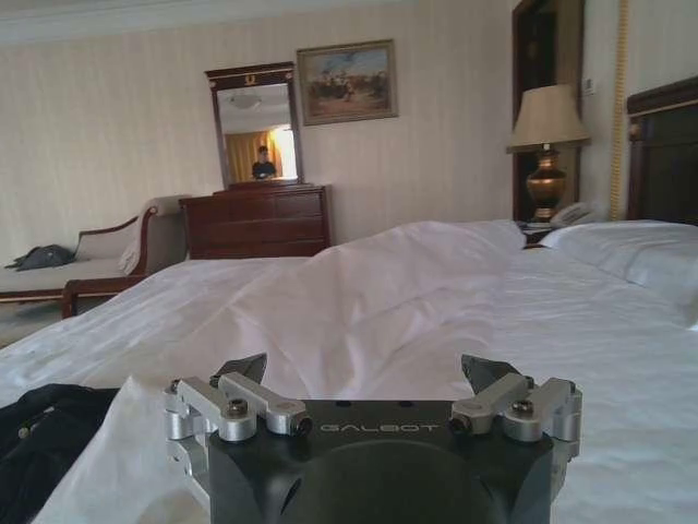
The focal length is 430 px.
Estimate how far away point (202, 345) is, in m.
0.396
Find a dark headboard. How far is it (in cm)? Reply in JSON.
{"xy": [662, 114], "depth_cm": 162.9}
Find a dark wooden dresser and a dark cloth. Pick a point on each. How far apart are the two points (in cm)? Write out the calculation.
Dark wooden dresser: pixel (248, 221), depth ~ 327.6 cm
Dark cloth: pixel (265, 169), depth ~ 361.5 cm
Difference across the image ~ 47.5 cm
Depth difference = 361.5 - 327.6 = 33.9 cm
Total distance = sqrt(difference across the image**2 + depth difference**2) = sqrt(47.5**2 + 33.9**2) = 58.4 cm
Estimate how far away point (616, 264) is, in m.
1.331
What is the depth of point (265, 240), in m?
3.299
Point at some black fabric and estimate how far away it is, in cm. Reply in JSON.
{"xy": [57, 417], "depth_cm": 55.7}
